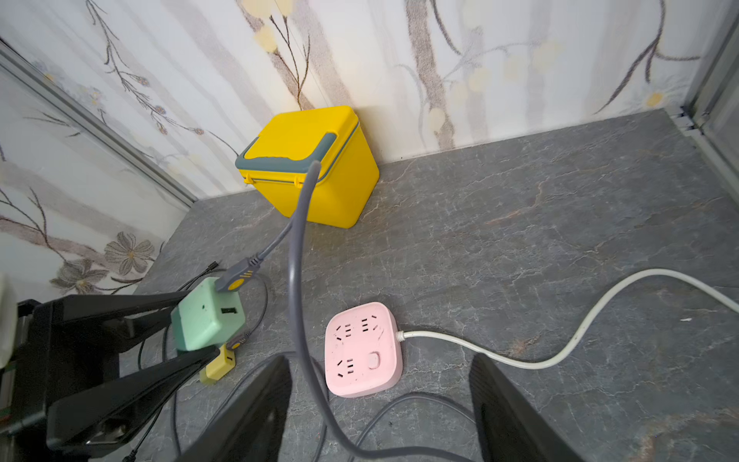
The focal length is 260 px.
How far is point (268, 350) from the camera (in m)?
0.417
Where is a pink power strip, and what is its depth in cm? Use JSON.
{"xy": [363, 345], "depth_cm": 33.1}
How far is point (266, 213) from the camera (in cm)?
64.0
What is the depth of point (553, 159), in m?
0.420
